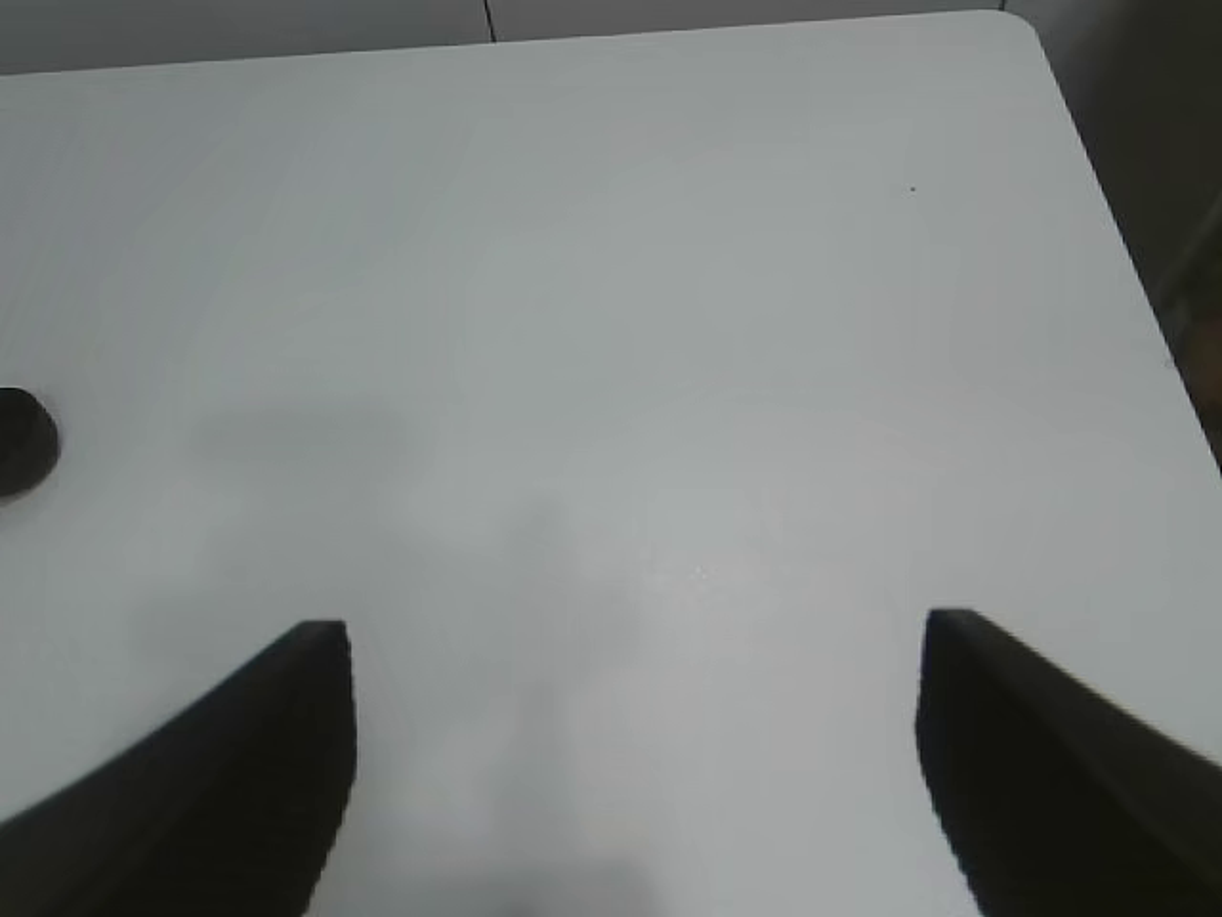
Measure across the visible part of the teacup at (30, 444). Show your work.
Physical size: about 4.1 cm
Endpoints: (30, 394), (30, 490)
Size in the image = 490 - 394 = 96 px
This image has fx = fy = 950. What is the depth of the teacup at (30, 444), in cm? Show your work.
Depth = focal length * physical size / size in the image = 950 * 4.1 / 96 = 40.6 cm
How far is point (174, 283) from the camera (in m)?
0.491
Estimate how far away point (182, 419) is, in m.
0.438
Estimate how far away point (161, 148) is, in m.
0.558
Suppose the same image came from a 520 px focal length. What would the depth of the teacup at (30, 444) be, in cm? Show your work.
Depth = focal length * physical size / size in the image = 520 * 4.1 / 96 = 22.2 cm
